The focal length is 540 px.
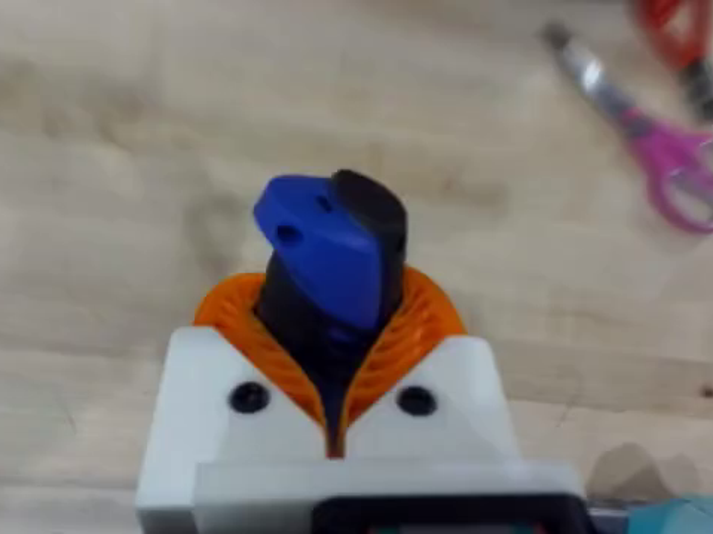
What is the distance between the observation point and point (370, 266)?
0.148m

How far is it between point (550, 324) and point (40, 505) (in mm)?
376

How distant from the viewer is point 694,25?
407 mm

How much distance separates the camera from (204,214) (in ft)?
1.171

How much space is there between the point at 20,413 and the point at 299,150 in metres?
0.252

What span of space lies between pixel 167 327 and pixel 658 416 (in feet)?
1.241

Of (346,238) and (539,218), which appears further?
(539,218)

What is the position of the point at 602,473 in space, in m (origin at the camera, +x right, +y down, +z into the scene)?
(0.187, 0.159, 0.431)

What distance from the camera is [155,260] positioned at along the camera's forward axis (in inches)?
13.87

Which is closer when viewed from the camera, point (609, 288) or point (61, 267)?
point (61, 267)

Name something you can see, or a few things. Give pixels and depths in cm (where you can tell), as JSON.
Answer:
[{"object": "scissors", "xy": [648, 126], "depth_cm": 41.2}, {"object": "screwdriver", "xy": [329, 260]}]

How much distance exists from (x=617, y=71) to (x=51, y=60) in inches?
15.42

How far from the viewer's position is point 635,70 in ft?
1.354

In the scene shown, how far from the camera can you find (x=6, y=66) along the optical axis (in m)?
0.323

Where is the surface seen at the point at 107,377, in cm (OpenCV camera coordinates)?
(-16.5, 7.3, 35.0)

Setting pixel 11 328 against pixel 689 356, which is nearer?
pixel 11 328

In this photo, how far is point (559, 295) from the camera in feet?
1.366

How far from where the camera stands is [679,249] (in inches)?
17.13
